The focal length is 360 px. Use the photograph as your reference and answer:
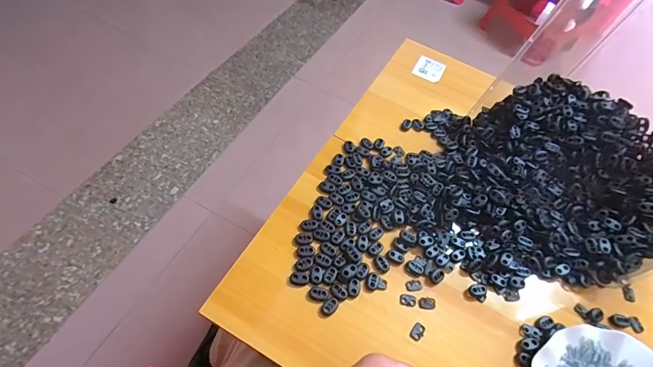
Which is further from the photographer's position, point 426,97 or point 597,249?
point 426,97

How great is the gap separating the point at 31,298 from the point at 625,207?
112.1 centimetres

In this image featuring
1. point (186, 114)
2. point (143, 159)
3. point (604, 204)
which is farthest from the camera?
point (186, 114)

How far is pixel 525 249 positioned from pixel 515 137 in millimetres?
163

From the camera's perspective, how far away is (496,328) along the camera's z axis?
0.415m

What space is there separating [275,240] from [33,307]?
0.715 metres

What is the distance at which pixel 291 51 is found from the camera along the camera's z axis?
4.690ft

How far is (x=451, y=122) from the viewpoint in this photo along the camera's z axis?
57.5cm

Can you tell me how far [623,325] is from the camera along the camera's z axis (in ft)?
1.402

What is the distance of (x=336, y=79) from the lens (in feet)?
4.293

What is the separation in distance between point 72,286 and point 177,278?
22.4 centimetres

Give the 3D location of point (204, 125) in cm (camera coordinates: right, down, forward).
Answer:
(-38.7, -18.4, 114.9)

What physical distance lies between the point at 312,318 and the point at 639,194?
1.497ft

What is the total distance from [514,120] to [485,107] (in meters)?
0.047

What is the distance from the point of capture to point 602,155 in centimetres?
50.1

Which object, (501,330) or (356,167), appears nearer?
(501,330)

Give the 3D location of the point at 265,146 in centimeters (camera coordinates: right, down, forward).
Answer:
(-19.1, -11.7, 112.9)

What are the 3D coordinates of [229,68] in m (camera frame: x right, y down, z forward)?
(-0.361, -0.425, 1.339)

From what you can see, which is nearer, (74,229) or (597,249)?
(597,249)

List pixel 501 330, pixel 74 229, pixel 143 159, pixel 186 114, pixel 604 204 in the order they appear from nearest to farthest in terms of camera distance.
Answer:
pixel 501 330, pixel 604 204, pixel 74 229, pixel 143 159, pixel 186 114

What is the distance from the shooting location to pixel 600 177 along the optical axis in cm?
49.6

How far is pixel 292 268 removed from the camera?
41.6 centimetres

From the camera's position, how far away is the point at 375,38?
59.73 inches
